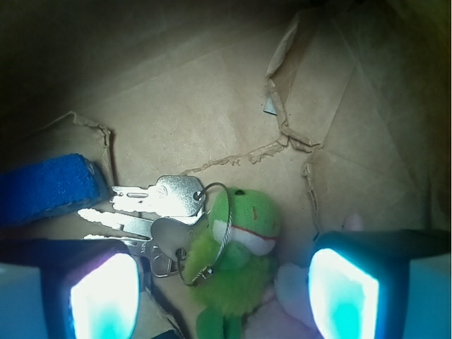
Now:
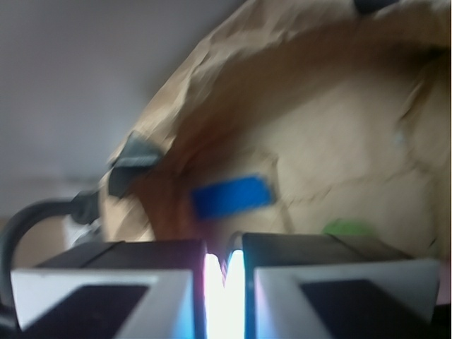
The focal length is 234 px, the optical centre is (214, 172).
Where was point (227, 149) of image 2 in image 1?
[42, 121]
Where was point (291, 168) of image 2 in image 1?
[134, 148]
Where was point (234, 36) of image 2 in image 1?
out of view
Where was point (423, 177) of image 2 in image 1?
[298, 157]
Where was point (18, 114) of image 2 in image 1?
out of view
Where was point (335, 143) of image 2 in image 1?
[192, 114]
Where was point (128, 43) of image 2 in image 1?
out of view
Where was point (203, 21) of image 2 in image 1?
out of view
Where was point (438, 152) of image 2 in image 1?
[315, 125]
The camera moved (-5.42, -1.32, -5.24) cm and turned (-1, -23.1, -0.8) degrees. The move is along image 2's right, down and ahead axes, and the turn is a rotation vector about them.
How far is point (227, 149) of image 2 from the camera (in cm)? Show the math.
In image 1: (42, 121)
Lens distortion: too large to triangulate
Depth by eye ≈ 21.7 cm
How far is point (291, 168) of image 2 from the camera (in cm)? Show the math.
In image 1: (134, 148)
Lens distortion: small
With the camera's turn undone = (134, 148) rotated by (1, 23.1, 0.8) degrees = (232, 145)
Shift in x = 232 − 291 = -59 px
Pixels from centre = 232 − 214 = 18 px
Depth = (focal length × move right − pixels from centre × move ahead) ÷ shift = (234 × (-5.42) − 18 × (-5.24)) ÷ (-59) = (-1268.28 − (-94.32)) ÷ (-59) = -1173.96 ÷ (-59) = 19.9 cm
